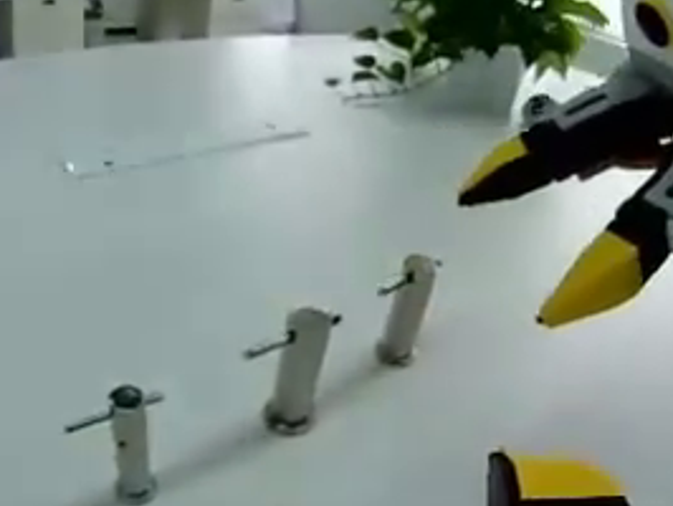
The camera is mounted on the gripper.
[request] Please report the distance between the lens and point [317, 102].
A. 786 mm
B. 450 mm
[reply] A
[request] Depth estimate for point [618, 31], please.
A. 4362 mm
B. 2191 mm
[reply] B
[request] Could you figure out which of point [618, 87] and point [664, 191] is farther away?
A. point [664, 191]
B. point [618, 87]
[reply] B
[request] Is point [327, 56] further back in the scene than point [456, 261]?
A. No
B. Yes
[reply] B
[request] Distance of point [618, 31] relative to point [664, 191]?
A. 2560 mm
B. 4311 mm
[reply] A
